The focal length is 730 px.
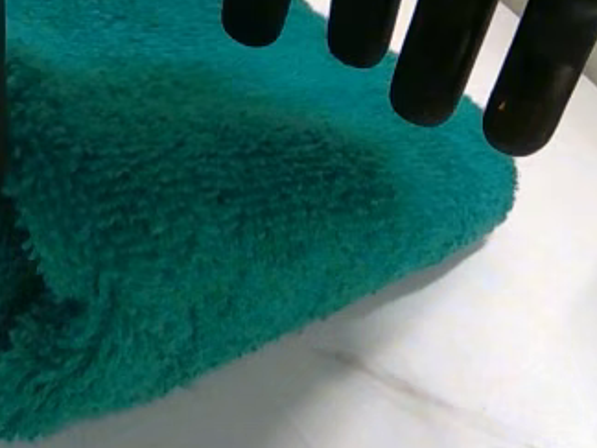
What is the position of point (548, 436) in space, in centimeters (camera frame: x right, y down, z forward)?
(7.3, 6.2, 21.9)

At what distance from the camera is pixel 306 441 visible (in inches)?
6.59

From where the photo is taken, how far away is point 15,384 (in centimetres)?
12.7

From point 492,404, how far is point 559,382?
4.0cm

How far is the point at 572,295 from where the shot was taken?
0.957 feet

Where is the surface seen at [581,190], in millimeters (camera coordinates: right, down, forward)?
(148, -18, 386)

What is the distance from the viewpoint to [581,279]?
12.11 inches

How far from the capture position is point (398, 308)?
0.221 meters

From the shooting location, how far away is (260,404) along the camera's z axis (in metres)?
0.167

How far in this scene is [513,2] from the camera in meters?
0.645

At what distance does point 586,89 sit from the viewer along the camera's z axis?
59.2 centimetres

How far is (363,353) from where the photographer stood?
199 millimetres

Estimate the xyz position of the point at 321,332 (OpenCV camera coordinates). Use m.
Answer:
(0.006, 0.029, 0.195)
